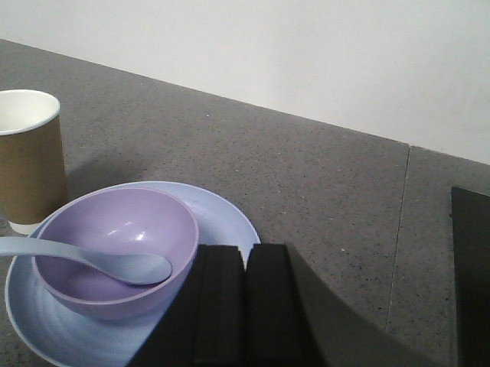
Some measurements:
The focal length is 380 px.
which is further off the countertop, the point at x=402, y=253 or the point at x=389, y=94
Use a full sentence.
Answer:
Of the point at x=402, y=253 and the point at x=389, y=94, the point at x=389, y=94 is higher.
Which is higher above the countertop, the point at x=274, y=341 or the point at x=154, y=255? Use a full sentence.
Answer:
The one that's higher is the point at x=274, y=341.
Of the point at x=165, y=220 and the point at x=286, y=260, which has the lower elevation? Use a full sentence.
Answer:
Of the point at x=165, y=220 and the point at x=286, y=260, the point at x=165, y=220 is lower.
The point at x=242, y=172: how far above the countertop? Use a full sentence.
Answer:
The point at x=242, y=172 is 0.000 m above the countertop.
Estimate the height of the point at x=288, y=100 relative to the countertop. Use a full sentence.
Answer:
Relative to the countertop, the height of the point at x=288, y=100 is 0.022 m.
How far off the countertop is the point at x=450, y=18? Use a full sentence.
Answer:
The point at x=450, y=18 is 0.193 m above the countertop.
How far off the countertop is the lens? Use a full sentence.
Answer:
The lens's height over the countertop is 0.299 m.
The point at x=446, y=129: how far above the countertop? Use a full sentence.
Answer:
Relative to the countertop, the height of the point at x=446, y=129 is 0.038 m.
